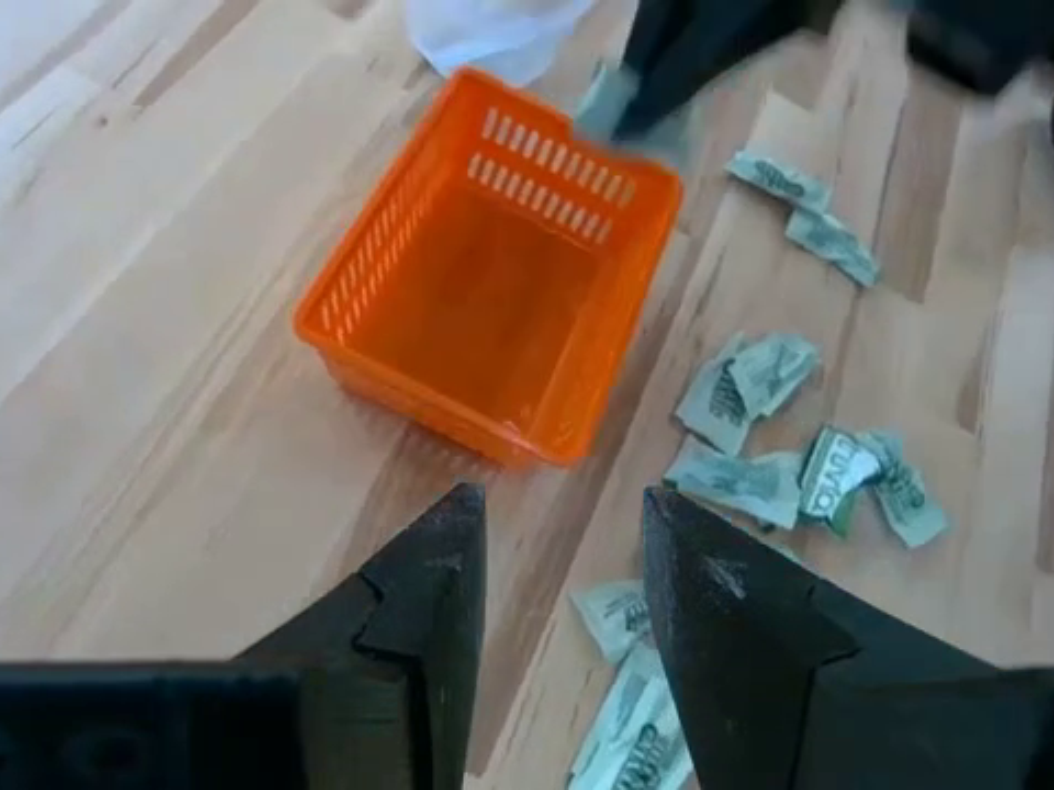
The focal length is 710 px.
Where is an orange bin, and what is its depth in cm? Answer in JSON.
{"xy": [466, 317], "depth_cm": 32.1}
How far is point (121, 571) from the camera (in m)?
0.25
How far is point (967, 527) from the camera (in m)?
0.35
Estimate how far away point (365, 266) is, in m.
0.28
